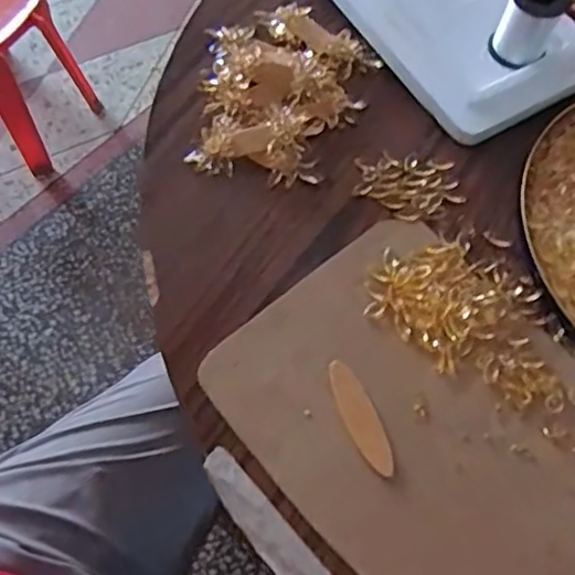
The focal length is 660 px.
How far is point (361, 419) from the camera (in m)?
0.39
